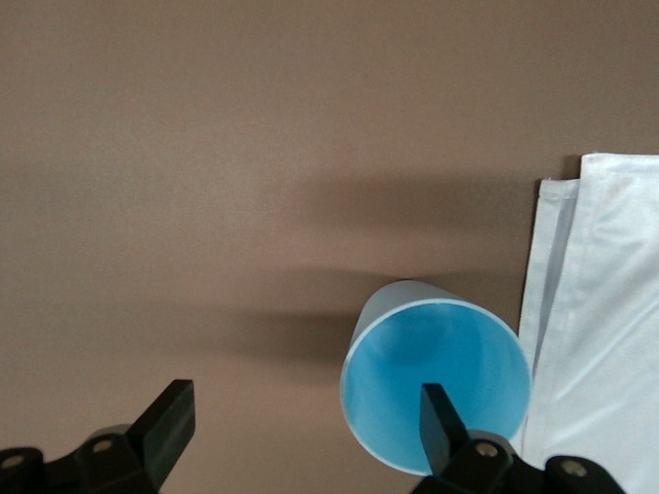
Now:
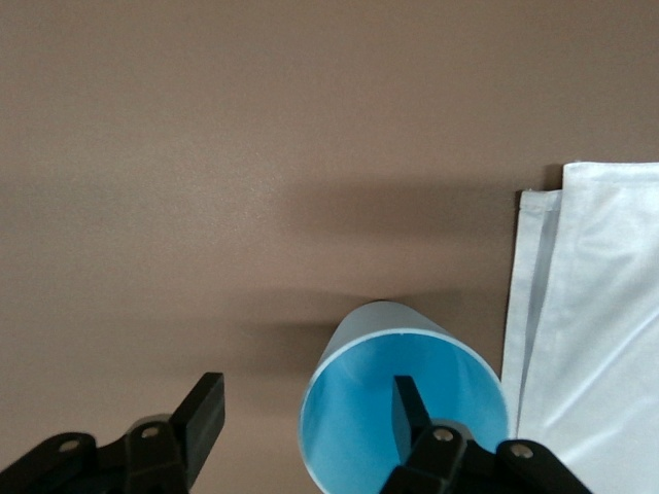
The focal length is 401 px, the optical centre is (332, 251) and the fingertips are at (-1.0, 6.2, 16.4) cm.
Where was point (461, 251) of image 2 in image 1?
[482, 235]
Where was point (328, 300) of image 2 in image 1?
[354, 279]
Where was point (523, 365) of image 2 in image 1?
[537, 343]
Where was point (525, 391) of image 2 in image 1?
[538, 367]
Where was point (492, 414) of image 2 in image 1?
[514, 386]
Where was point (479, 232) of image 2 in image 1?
[499, 217]
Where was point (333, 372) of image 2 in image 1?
[361, 344]
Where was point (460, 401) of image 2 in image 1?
[484, 375]
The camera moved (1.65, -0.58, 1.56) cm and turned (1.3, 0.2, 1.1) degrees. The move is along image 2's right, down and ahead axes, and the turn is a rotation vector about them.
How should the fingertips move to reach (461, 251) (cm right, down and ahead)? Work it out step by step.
In image 1: (482, 235)
Lens distortion: small
With the camera's turn undone = (482, 235) rotated by (-1.3, -0.2, -1.1) degrees = (480, 241)
Shift in x = 480 - 461 = 19 px
Pixels from centre = 480 - 332 = 148 px
Depth = (focal length * move right - pixels from centre * move ahead) / shift = (401 * 1.65 - 148 * 1.56) / 19 = (661.65 - 230.88) / 19 = 430.77 / 19 = 22.7 cm
Right of the camera = (x - centre x) * depth / focal length = (461 - 332) * 22.7 / 401 = 7.3 cm
Down from the camera = (y - centre y) * depth / focal length = (251 - 251) * 22.7 / 401 = 0.0 cm
Offset = (right, down, depth) - fingertips = (7.3, 0.0, 22.7) - (-1.0, 6.2, 16.4) = (8.3, -6.2, 6.3) cm
If I closed now, would that point be between the fingertips? no
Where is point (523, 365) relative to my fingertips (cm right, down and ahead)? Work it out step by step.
In image 1: (537, 343)
Lens distortion: small
With the camera's turn undone = (537, 343) rotated by (-1.3, -0.2, -1.1) degrees = (538, 348)
Shift in y = 348 - 365 = -17 px
Pixels from centre = 348 - 251 = 97 px
Depth = (focal length * move down - pixels from centre * move ahead) / shift = (401 * (-0.58) - 97 * 1.56) / (-17) = (-232.58 - 151.32) / (-17) = -383.9 / (-17) = 22.6 cm
Right of the camera ~ 10.9 cm
Down from the camera ~ 6.5 cm
Offset = (right, down, depth) - fingertips = (10.9, 6.5, 22.6) - (-1.0, 6.2, 16.4) = (11.9, 0.3, 6.2) cm
If I closed now, would that point be between the fingertips? no
